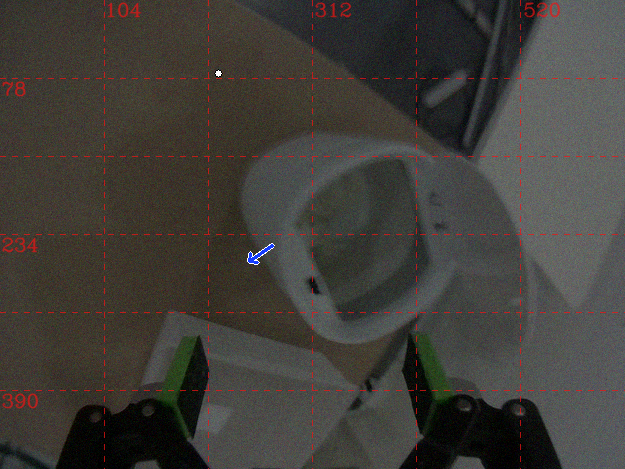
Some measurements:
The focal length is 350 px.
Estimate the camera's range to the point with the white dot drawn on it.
About 27.4 centimetres.
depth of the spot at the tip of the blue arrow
About 34.5 centimetres.
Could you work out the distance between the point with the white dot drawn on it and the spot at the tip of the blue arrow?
About 17.9 centimetres.
